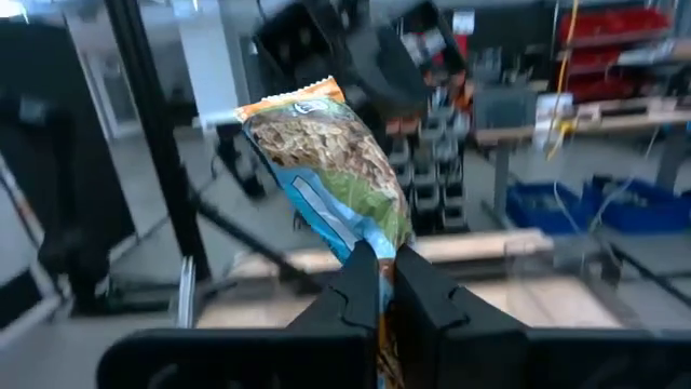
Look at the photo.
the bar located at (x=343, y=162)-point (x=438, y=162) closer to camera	The bar located at (x=343, y=162).
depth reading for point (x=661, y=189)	2.41m.
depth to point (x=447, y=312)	0.06m.
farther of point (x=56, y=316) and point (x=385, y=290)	Point (x=56, y=316).
